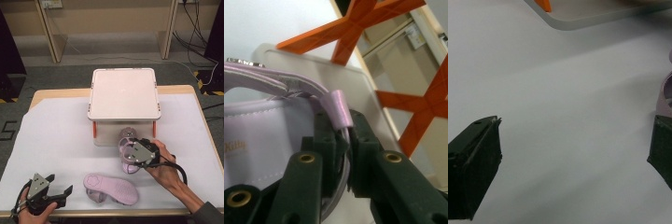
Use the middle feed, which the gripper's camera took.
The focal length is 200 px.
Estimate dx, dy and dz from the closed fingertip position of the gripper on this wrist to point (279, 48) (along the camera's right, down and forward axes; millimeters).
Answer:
(-67, -83, 129)

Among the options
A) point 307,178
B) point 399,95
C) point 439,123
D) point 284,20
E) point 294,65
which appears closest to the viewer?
point 307,178

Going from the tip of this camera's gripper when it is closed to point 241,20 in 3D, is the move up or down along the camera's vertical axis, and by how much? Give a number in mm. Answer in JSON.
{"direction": "up", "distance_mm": 118}

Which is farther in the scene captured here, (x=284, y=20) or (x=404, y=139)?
(x=404, y=139)

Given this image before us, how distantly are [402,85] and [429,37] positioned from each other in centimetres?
36.9

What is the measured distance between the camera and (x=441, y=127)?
1593 millimetres

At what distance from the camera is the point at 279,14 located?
29.8cm

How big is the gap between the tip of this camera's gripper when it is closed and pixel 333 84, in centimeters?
20.0

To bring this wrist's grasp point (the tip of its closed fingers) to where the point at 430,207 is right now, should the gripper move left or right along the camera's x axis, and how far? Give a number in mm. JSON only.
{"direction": "right", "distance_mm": 25}

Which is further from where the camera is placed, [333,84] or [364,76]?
[364,76]

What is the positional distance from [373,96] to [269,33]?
0.715 feet

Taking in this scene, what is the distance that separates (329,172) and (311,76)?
0.208 meters

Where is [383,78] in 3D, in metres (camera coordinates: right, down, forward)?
(0.388, -0.278, 1.696)

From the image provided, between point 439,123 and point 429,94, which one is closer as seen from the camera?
point 429,94

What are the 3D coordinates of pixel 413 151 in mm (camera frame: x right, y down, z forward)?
(134, 70, 369)

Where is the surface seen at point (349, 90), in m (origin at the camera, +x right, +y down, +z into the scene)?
(0.021, -0.034, 0.334)

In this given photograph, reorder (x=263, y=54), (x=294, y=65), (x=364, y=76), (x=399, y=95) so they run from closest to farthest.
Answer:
(x=263, y=54)
(x=294, y=65)
(x=399, y=95)
(x=364, y=76)

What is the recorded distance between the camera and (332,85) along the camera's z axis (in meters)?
0.304

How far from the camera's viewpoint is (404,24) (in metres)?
1.553

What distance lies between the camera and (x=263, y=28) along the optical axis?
258mm

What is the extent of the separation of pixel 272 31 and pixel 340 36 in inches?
3.61

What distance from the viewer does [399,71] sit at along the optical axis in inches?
63.40

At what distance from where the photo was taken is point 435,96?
0.342 m

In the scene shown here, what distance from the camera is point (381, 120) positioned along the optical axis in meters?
0.374

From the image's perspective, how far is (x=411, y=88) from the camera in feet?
5.139

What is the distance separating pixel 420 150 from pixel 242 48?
5.692 feet

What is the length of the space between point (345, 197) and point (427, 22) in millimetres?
1552
